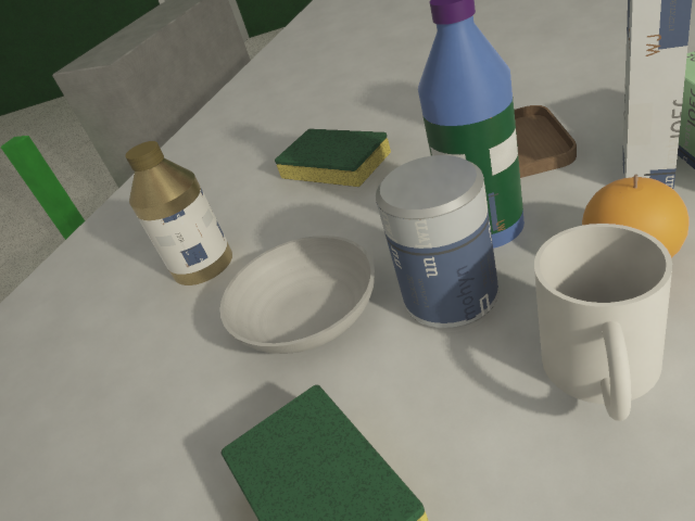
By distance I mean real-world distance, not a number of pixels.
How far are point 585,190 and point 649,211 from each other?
0.134 m

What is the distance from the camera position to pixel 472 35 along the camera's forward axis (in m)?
0.406

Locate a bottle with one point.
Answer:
(176,216)

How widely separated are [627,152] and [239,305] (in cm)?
34.7

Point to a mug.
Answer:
[585,326]

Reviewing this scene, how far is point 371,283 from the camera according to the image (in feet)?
1.459

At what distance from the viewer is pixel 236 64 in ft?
7.365

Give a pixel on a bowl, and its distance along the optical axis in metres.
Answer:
(299, 294), 0.507 metres

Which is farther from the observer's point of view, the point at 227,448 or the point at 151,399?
the point at 151,399

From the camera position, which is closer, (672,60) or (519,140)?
(672,60)

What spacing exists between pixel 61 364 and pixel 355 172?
338mm

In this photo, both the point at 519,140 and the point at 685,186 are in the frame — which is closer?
the point at 685,186

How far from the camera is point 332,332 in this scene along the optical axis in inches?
16.61

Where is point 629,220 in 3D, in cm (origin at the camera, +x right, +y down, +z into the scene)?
(19.1, -2.7, 39.5)

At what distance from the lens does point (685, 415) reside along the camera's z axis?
0.337 metres

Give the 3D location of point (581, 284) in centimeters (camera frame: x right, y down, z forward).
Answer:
(15.5, 1.6, 38.5)

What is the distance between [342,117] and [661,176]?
41.3 cm

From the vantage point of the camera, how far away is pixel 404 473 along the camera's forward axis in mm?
354

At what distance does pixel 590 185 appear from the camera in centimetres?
52.6

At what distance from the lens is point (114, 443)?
435 millimetres
